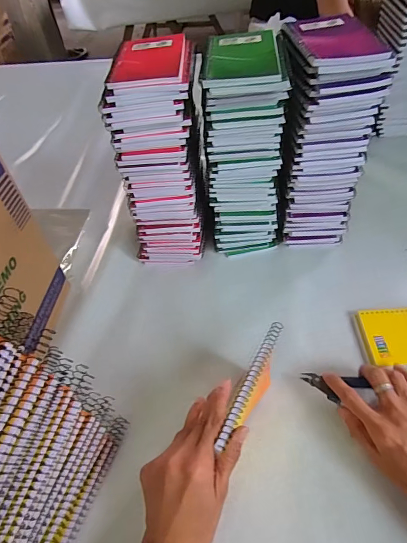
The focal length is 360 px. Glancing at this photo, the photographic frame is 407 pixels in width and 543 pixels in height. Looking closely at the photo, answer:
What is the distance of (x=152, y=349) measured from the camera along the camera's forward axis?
0.49 metres

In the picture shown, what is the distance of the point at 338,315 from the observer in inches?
19.87

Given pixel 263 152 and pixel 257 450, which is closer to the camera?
pixel 257 450

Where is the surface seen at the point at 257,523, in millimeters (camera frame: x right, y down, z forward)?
(53, 244, 354)

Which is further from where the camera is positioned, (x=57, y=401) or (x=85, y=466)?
(x=85, y=466)

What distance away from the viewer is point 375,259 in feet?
1.84

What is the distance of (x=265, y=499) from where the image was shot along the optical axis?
364 mm

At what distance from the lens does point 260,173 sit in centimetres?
47.8

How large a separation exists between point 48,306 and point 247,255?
305mm

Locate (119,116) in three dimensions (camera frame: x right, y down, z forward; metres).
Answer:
(-0.095, -0.176, 0.413)

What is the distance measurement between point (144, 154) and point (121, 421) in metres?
0.32

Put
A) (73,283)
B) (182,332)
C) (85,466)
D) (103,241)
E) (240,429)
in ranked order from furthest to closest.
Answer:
(103,241)
(73,283)
(182,332)
(85,466)
(240,429)

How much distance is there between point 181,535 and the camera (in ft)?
0.95

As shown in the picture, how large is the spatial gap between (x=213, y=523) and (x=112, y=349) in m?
0.24

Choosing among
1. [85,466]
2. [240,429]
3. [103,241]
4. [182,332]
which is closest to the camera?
[240,429]

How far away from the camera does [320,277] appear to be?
54.9cm

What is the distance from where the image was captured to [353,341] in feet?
1.54

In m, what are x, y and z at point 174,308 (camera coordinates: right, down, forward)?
(-0.042, 0.053, 0.525)

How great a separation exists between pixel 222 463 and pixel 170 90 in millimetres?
375

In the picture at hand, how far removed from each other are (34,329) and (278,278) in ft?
1.13

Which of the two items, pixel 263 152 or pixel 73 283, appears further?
pixel 73 283

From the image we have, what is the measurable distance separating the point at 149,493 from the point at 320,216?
16.52 inches

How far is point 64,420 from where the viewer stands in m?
0.34
